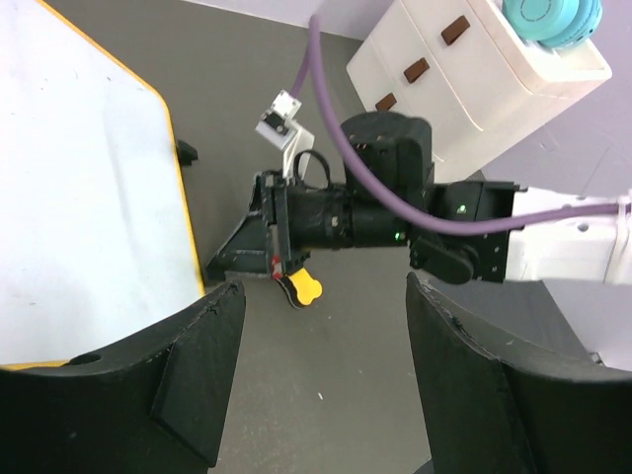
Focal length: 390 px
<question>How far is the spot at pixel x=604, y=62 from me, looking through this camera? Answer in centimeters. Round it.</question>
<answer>Its depth is about 56cm.</answer>
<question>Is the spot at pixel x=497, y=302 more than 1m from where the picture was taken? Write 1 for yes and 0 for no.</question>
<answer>0</answer>
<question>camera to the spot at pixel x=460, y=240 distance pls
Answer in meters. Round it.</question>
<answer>That's 0.30m.</answer>
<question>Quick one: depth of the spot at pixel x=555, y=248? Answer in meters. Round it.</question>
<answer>0.28m from the camera.</answer>
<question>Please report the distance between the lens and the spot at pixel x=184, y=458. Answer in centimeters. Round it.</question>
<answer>The depth is 9cm.</answer>
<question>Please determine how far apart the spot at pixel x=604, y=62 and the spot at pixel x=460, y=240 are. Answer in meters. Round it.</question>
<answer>Roughly 0.48m in a straight line.</answer>
